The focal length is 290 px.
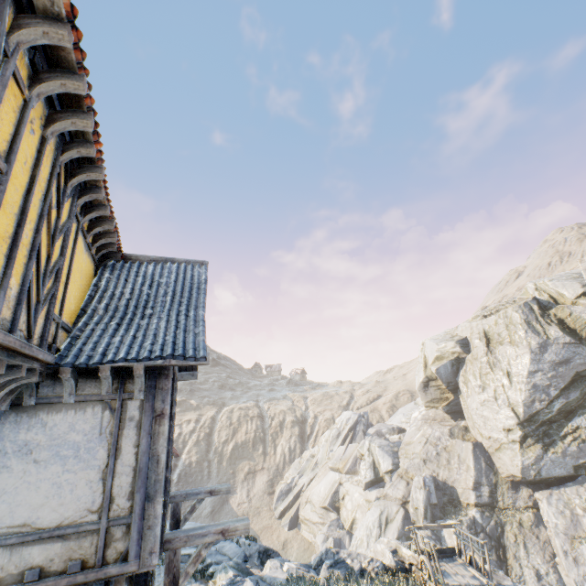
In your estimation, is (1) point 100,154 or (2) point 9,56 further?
(1) point 100,154

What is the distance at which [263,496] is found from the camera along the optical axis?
3828cm

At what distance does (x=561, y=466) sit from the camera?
21.6 metres

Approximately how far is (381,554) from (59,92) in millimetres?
16325

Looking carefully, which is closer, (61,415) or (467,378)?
(61,415)

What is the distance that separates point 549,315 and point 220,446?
155ft

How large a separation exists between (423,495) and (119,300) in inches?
1194

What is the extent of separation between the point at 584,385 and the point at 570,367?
1.46 m

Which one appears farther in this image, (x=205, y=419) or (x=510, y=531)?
(x=205, y=419)

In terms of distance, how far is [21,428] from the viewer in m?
4.43

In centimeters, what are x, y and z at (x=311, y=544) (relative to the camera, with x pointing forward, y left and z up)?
(3012, -193, -2584)

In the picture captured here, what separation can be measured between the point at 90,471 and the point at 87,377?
4.67ft

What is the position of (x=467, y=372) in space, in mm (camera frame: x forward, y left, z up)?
(30516, -18166, -8249)

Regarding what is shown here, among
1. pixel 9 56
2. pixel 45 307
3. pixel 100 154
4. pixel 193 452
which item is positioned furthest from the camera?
pixel 193 452

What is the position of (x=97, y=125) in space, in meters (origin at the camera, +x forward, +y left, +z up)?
(3.98, 2.66, 2.27)

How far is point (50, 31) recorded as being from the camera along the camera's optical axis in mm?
2783

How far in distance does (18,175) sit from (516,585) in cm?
1577

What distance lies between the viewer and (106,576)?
4.20 meters

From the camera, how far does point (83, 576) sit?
4.12 meters

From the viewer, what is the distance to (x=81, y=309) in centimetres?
577

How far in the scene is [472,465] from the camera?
85.5 feet

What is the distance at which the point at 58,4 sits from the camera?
8.93ft

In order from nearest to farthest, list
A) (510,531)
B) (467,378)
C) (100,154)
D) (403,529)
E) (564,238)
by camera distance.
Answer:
(100,154), (510,531), (403,529), (467,378), (564,238)
